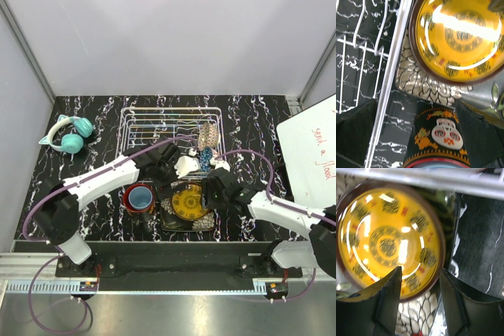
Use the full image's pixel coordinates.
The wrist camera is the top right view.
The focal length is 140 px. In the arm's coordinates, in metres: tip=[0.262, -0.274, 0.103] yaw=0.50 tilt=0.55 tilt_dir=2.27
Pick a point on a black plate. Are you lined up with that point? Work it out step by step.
Black plate: at (422, 84)
Spot straight below the gripper: (423, 82)
Error right in the image ≈ -0.002 m
Error up in the image ≈ -0.002 m
Image right, in the arm's axes = (cos(yaw), sin(yaw)) = (cos(0.50), sin(0.50)) = (0.878, 0.479)
Image up, in the arm's axes = (-sin(yaw), cos(yaw)) = (-0.479, 0.878)
Move = error right * image right + error up * image up = -0.002 * (0.878, 0.479) + (-0.002) * (-0.479, 0.878) = (-0.001, -0.003) m
Goal = tip + move = (0.262, -0.274) + (-0.001, -0.003) = (0.261, -0.277) m
Distance to move = sqrt((-0.001)^2 + (-0.003)^2) = 0.003 m
Lined up (within 0.02 m)? 0.003 < 0.02, so yes
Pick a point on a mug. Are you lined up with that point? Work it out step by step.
Mug: at (440, 136)
Spot straight below the gripper: (423, 82)
Error right in the image ≈ 0.028 m
Error up in the image ≈ -0.055 m
Image right, in the arm's axes = (cos(yaw), sin(yaw)) = (cos(0.50), sin(0.50)) = (0.878, 0.479)
Image up, in the arm's axes = (-sin(yaw), cos(yaw)) = (-0.479, 0.878)
Move = error right * image right + error up * image up = 0.028 * (0.878, 0.479) + (-0.055) * (-0.479, 0.878) = (0.051, -0.035) m
Goal = tip + move = (0.262, -0.274) + (0.051, -0.035) = (0.313, -0.309) m
Distance to move = sqrt(0.051^2 + (-0.035)^2) = 0.062 m
Lined up (within 0.02 m)? 0.062 >= 0.02, so no
